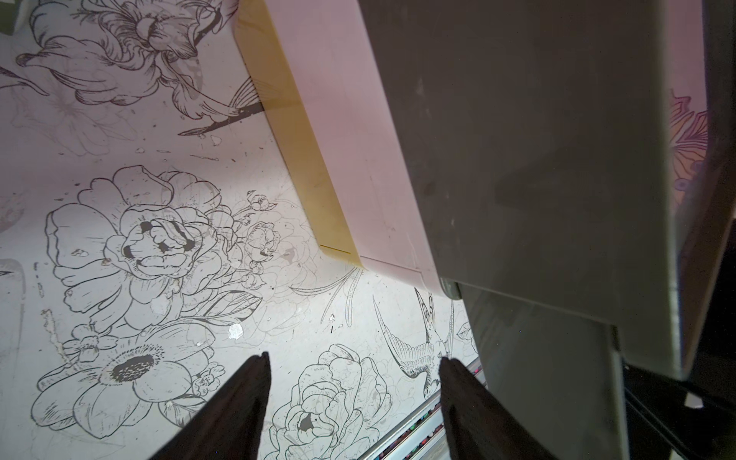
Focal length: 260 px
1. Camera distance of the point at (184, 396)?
193 millimeters
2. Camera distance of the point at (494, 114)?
70 millimeters
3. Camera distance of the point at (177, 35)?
183 millimeters
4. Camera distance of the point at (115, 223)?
170 millimeters
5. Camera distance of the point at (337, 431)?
261 millimeters
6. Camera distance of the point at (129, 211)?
174 millimeters
